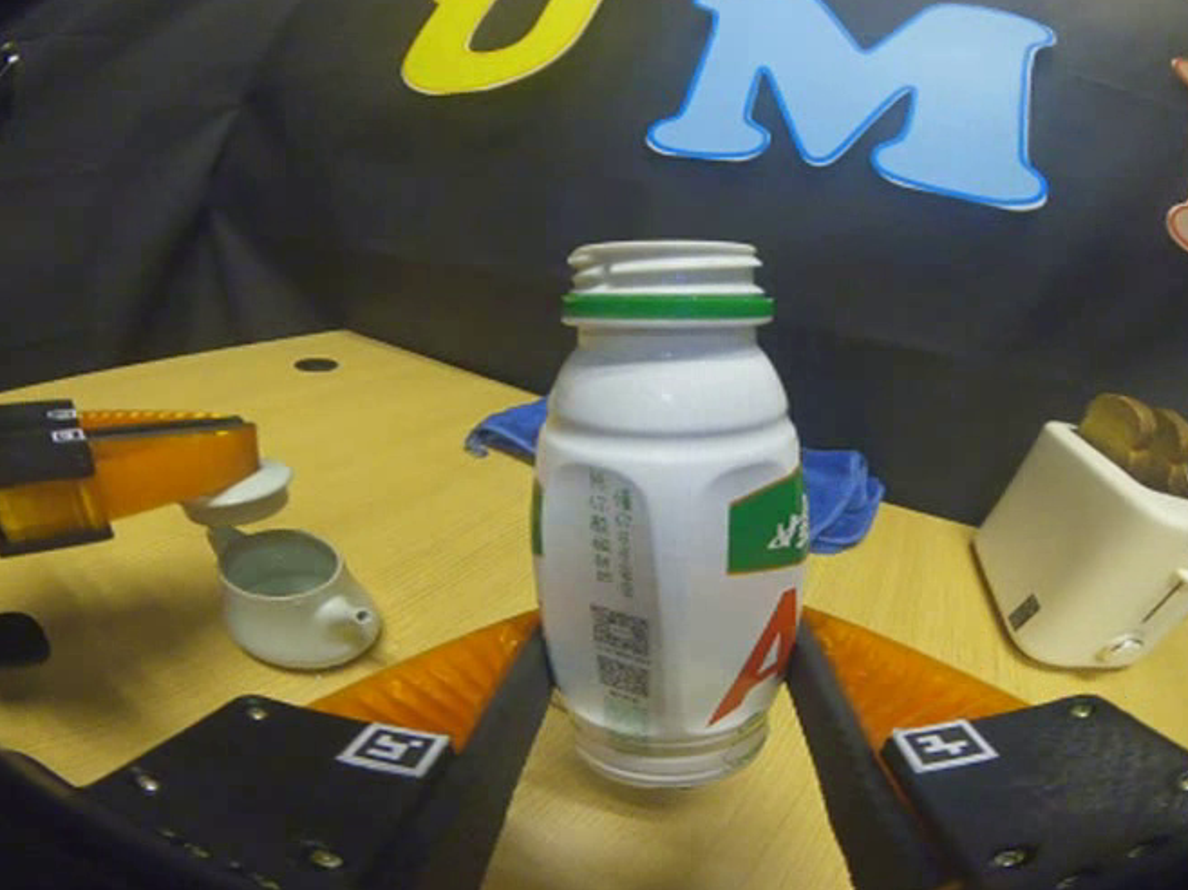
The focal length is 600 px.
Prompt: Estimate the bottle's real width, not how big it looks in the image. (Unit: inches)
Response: 2.0 inches

